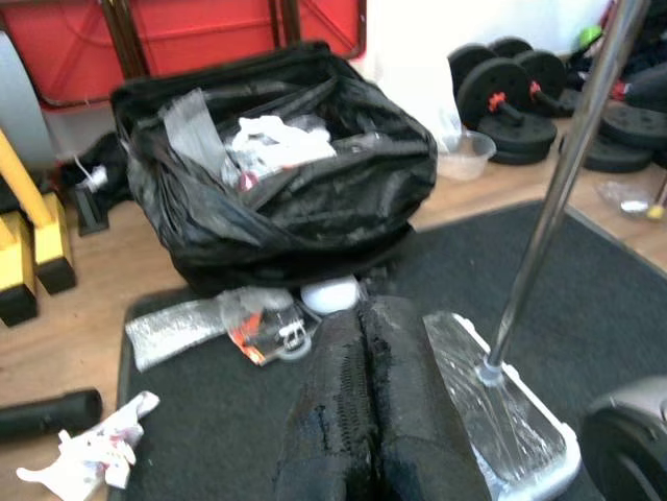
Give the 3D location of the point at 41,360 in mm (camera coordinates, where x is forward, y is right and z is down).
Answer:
(676, -480, 185)

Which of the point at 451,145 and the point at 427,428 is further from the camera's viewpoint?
the point at 451,145

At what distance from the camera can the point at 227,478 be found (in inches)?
20.18

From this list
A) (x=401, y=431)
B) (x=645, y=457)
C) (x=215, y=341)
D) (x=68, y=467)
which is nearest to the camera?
(x=401, y=431)

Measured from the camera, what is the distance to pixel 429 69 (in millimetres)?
1096

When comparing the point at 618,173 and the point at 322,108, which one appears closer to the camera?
the point at 322,108

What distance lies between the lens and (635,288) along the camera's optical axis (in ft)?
2.395

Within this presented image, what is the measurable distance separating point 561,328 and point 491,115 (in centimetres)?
68.6

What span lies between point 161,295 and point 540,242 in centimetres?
64.0

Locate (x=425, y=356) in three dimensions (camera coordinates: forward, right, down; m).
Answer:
(0.075, 0.015, 0.019)

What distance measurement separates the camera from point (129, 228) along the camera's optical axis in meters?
0.944

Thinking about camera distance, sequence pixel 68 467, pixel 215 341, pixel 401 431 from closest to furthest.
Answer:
pixel 401 431
pixel 68 467
pixel 215 341

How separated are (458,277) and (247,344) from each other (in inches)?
15.11

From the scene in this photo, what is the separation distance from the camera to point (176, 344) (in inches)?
25.65

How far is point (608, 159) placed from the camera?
39.50 inches

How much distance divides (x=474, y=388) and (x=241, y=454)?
0.303 meters

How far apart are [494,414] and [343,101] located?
1.972 ft

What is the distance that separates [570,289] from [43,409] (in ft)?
2.699

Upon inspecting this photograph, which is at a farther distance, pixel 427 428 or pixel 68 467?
pixel 68 467

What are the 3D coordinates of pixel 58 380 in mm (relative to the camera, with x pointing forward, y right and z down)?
(642, -429, 206)

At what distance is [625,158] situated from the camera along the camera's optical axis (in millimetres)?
1002

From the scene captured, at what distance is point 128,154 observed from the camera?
638 mm

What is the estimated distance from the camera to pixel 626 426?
10.84 inches
